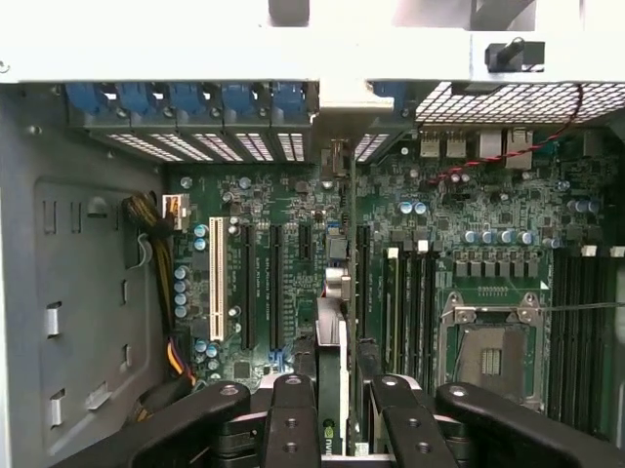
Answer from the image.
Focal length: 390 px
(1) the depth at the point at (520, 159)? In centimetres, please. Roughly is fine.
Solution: 25 cm, roughly.
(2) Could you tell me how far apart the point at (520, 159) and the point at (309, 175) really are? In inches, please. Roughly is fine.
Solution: That's roughly 5 in.
